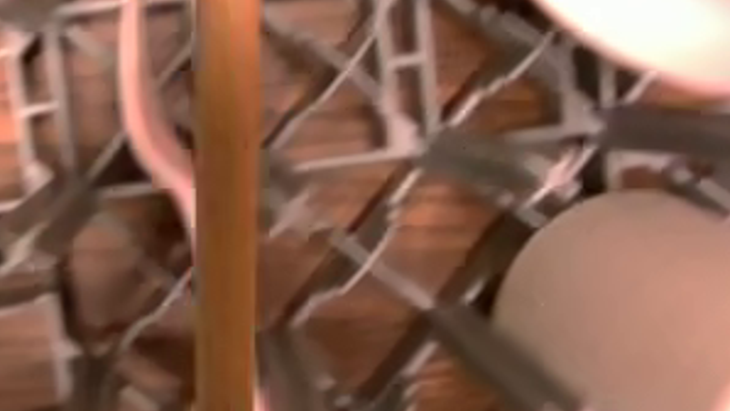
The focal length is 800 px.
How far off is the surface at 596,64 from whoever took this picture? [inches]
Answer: I'd estimate 9in.
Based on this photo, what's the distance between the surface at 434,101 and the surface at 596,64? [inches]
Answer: About 2in, straight-line.
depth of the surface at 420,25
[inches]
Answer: It's 9in away.
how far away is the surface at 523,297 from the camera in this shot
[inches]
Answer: Roughly 8in from the viewpoint.
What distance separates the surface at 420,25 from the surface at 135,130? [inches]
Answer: About 4in, straight-line.
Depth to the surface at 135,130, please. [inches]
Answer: Depth: 7in.
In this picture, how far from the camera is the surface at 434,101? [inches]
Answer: I'd estimate 9in.
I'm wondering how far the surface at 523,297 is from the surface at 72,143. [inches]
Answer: It's about 5in.
